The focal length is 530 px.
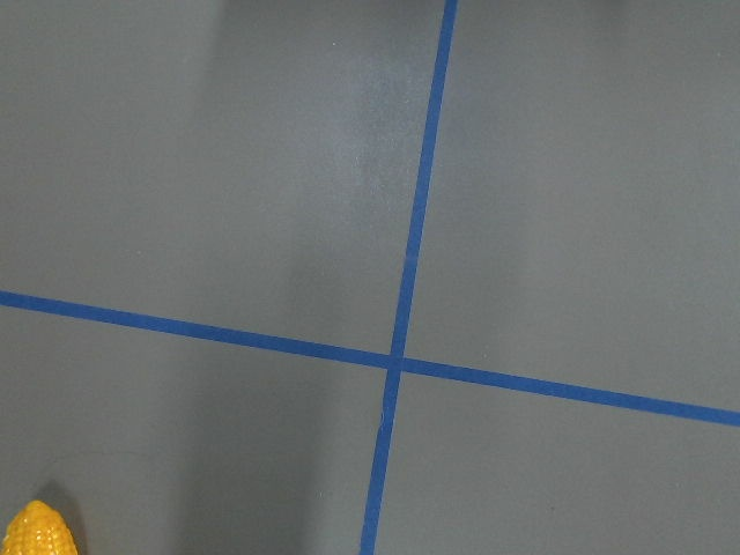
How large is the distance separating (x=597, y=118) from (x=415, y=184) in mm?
158

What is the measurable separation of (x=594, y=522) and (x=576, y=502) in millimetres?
18

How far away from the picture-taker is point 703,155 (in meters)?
0.423

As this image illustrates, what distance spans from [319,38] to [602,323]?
1.032ft

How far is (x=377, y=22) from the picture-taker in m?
0.438

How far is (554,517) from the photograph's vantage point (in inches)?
14.48

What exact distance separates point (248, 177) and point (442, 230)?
0.154 metres

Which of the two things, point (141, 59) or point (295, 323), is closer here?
point (295, 323)

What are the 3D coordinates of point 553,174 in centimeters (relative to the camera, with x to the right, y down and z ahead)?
(14.3, -7.9, 41.7)

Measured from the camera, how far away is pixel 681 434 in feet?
1.251

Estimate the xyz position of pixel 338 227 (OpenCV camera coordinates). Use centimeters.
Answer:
(-2.4, -3.7, 40.3)

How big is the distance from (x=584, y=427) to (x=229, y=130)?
0.345 meters

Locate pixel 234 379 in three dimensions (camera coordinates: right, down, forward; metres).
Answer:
(-0.097, 0.074, 0.379)

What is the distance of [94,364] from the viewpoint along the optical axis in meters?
0.378

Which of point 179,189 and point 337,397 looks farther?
point 179,189

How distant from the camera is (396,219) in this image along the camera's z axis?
0.406 meters

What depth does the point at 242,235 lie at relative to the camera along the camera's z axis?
1.311 feet

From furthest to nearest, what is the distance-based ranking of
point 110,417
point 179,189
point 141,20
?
point 141,20 > point 179,189 > point 110,417

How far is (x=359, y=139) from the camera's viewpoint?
1.369 feet

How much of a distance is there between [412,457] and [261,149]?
0.836ft

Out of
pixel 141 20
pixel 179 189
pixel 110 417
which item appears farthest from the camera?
pixel 141 20

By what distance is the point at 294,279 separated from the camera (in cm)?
39.4

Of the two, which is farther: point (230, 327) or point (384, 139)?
point (384, 139)
